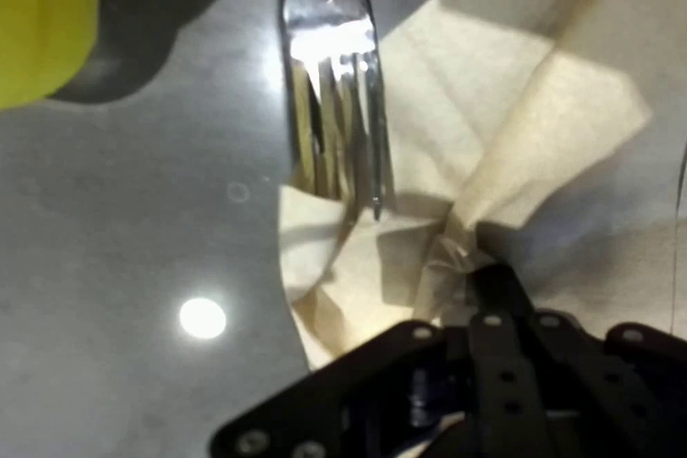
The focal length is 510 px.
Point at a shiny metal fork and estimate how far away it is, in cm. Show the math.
Position in the image: (334, 70)
Endpoints: (294, 112), (384, 105)
Size in the image = √((384 − 294)² + (112 − 105)²) = 90 px
True size ≈ 2.7 cm
Distance from the camera = focal length × true size / size in the image = 510 × 2.7 / 90 = 15.3 cm
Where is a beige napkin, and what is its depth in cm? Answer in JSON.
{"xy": [555, 95], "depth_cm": 14.4}
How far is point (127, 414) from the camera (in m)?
0.208
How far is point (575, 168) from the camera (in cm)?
15.1
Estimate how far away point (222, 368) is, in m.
0.194
